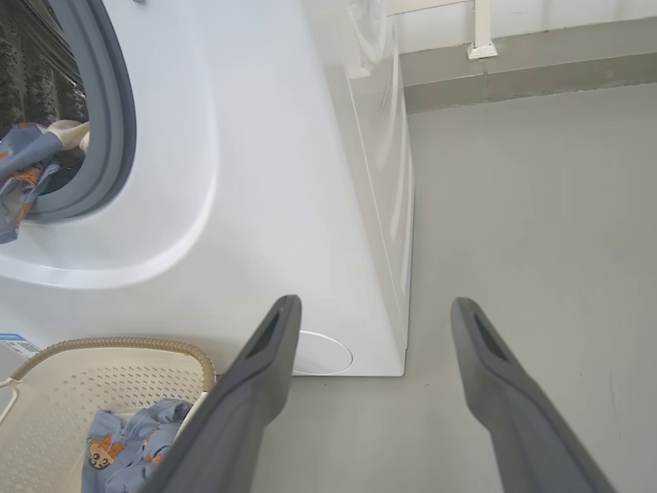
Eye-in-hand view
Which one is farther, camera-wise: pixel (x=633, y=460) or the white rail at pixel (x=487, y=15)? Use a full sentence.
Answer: In terms of distance to the camera, between pixel (x=633, y=460) and the white rail at pixel (x=487, y=15) the larger belongs to the white rail at pixel (x=487, y=15).
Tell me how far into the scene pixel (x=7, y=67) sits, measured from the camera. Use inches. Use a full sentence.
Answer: From the viewpoint of this photo, pixel (x=7, y=67) is 19.7 inches away.
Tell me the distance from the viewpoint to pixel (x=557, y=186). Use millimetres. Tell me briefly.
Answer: From the lens, pixel (x=557, y=186) is about 617 millimetres away.
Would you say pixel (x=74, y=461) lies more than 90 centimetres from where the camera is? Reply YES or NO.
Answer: NO
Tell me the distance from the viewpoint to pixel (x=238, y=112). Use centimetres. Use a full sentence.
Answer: In this image, the depth of pixel (x=238, y=112) is roughly 22.7 centimetres.
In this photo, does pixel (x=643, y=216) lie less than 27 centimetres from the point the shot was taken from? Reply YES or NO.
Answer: NO
